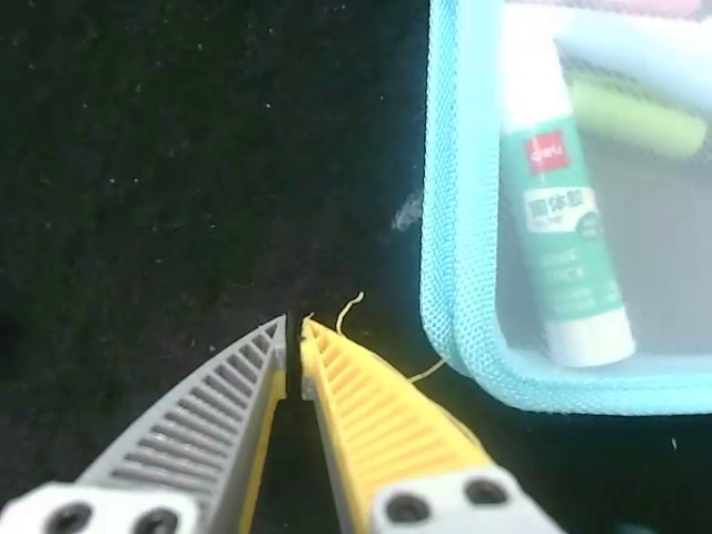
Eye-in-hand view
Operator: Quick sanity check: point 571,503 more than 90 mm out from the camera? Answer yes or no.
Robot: Yes.
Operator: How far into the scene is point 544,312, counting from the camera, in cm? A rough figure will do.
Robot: 13 cm.
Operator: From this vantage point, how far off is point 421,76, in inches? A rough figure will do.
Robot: 6 in.
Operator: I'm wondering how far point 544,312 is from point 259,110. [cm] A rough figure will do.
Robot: 9 cm.
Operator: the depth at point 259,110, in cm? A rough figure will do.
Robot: 14 cm.
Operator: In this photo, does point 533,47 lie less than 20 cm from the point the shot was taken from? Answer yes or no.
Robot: Yes.
